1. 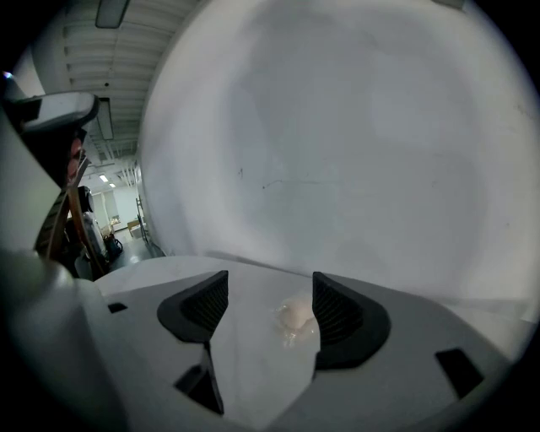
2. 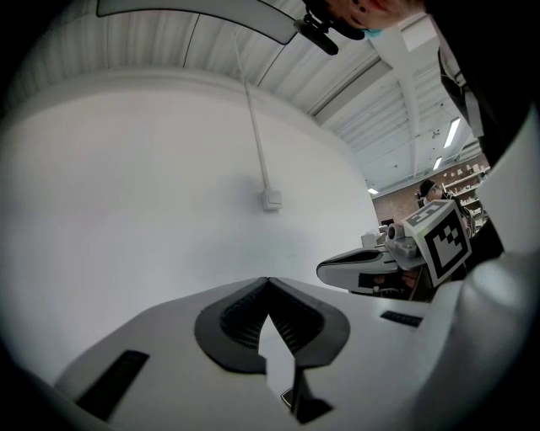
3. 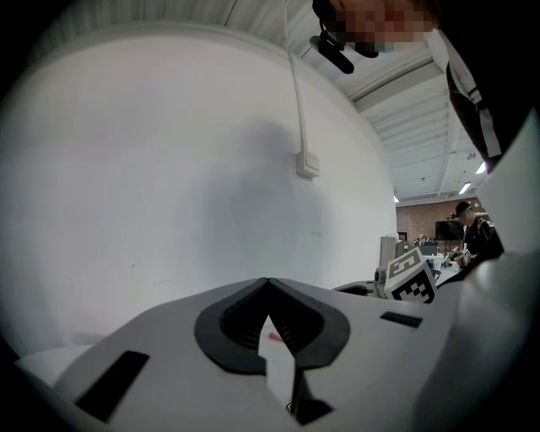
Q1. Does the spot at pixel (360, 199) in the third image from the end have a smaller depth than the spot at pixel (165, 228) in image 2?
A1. Yes

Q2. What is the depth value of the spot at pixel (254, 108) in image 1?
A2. Around 20.1cm

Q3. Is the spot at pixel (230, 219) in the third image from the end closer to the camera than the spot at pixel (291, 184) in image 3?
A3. Yes

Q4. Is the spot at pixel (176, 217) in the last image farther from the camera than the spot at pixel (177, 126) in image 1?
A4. No

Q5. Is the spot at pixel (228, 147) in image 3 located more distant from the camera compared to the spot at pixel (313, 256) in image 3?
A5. No

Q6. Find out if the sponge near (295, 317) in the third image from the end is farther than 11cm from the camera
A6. Yes

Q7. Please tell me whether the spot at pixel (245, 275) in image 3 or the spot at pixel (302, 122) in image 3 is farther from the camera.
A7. The spot at pixel (302, 122) in image 3

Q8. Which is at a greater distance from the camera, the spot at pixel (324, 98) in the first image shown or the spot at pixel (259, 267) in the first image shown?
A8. The spot at pixel (259, 267) in the first image shown

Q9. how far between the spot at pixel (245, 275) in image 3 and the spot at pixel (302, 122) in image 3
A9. Around 65.8cm

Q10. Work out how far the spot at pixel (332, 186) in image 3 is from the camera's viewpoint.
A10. Around 55.9cm

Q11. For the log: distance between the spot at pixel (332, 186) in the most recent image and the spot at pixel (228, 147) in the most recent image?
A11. Around 48.0cm

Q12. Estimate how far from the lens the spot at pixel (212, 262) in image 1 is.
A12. Around 32.0cm

